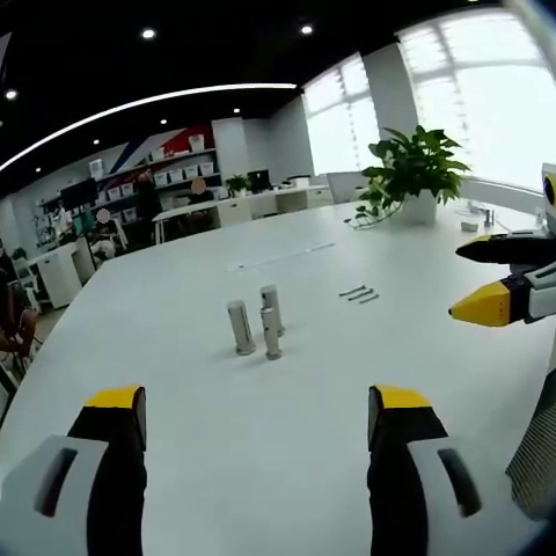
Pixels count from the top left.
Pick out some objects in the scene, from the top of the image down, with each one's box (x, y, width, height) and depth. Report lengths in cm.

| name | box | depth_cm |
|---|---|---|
| green potted plant | [358, 125, 112, 100] | 60.6 |
| white storage bin | [189, 134, 16, 18] | 479.4 |
| black computer monitor | [248, 169, 24, 23] | 376.5 |
| green potted plant | [226, 175, 25, 22] | 341.3 |
| white desk | [152, 186, 179, 58] | 361.6 |
| white cabinet | [306, 188, 28, 21] | 326.2 |
| white cabinet | [218, 198, 33, 29] | 297.3 |
| silver metal cylinder | [261, 285, 24, 51] | 28.6 |
| silver metal cylinder | [227, 300, 29, 56] | 28.1 |

